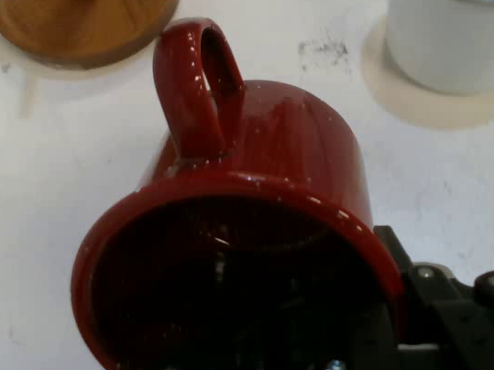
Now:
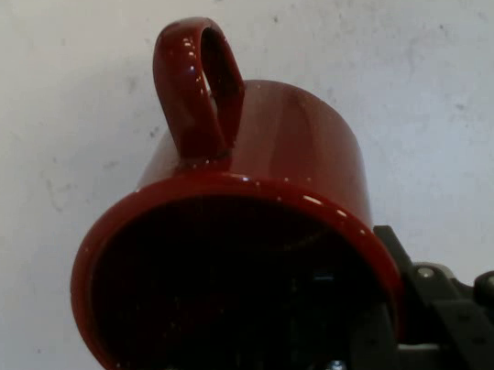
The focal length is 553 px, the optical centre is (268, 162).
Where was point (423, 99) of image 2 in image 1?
[432, 244]
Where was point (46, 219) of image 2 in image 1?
[71, 326]
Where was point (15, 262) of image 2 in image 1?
[36, 367]
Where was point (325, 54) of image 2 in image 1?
hidden
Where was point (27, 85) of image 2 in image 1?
[71, 197]
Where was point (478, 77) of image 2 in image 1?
[482, 230]
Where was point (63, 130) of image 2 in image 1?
hidden
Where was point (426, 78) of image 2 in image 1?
[435, 225]
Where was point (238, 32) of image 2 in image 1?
hidden
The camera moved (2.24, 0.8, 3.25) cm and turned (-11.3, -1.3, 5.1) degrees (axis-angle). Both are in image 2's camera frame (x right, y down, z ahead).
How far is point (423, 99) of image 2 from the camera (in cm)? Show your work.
In image 1: (432, 244)
Lens distortion: small
With the camera's turn undone = (432, 244) rotated by (11.3, 1.3, -5.1) degrees = (446, 119)
Parallax in x = 446 − 423 = 23 px
Pixels from centre = 446 − 268 = 178 px
Depth = (focal length × move right − pixels from centre × move ahead) ÷ parallax = (553 × 2.24 − 178 × 3.25) ÷ 23 = (1238.72 − 578.5) ÷ 23 = 660.22 ÷ 23 = 28.7 cm
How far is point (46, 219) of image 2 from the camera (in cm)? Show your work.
In image 1: (71, 326)
Lens distortion: small
With the camera's turn undone = (71, 326) rotated by (11.3, 1.3, -5.1) degrees = (102, 227)
Parallax in x = 102 − 46 = 56 px
Pixels from centre = 102 − 268 = -166 px
Depth = (focal length × move right − pixels from centre × move ahead) ÷ parallax = (553 × 2.24 − (-166) × 3.25) ÷ 56 = (1238.72 − (-539.5)) ÷ 56 = 1778.22 ÷ 56 = 31.8 cm
